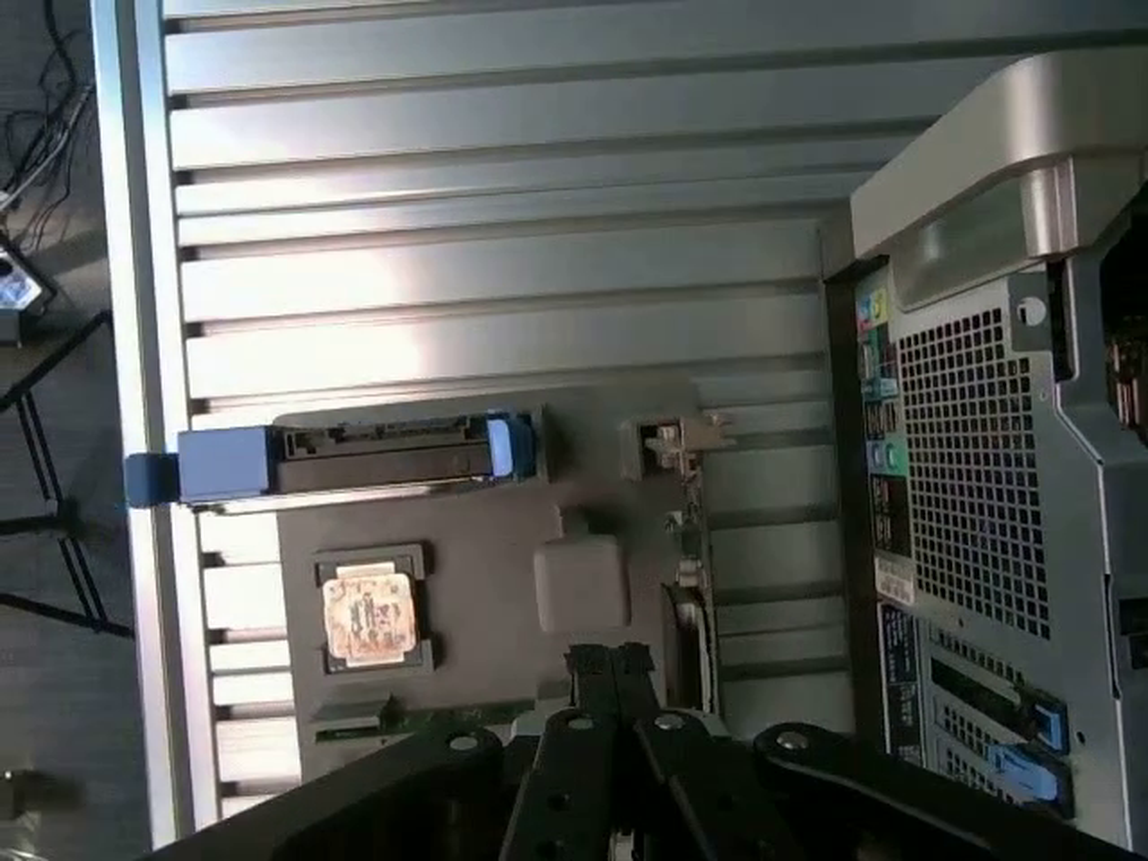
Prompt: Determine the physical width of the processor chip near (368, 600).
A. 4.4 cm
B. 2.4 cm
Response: A

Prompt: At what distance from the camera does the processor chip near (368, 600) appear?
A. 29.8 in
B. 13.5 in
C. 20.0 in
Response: B

